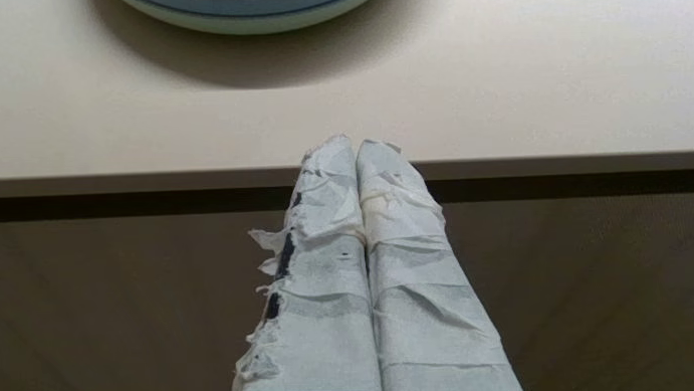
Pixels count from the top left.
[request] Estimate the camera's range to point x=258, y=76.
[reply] The range from the camera to point x=258, y=76 is 0.289 metres.
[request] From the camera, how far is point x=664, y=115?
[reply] The photo places point x=664, y=115 at a depth of 0.291 metres.
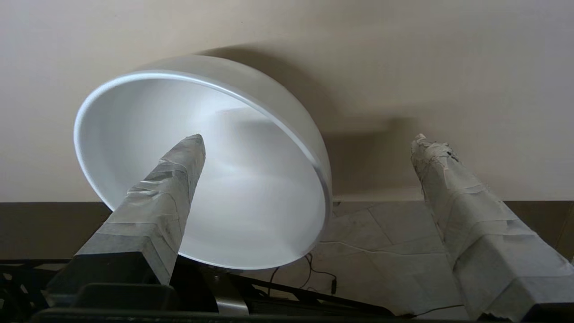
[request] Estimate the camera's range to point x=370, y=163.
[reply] The range from the camera to point x=370, y=163 is 0.184 metres.
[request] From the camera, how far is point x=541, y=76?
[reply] The photo places point x=541, y=76 at a depth of 0.134 metres.
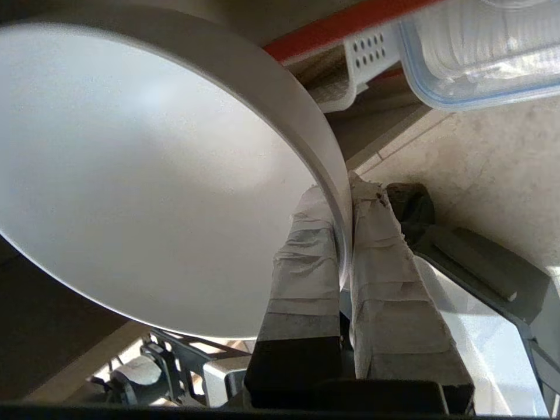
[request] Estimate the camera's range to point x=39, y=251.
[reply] The range from the camera to point x=39, y=251 is 0.170 metres.
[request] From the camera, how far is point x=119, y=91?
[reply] The photo places point x=119, y=91 at a depth of 0.153 metres.
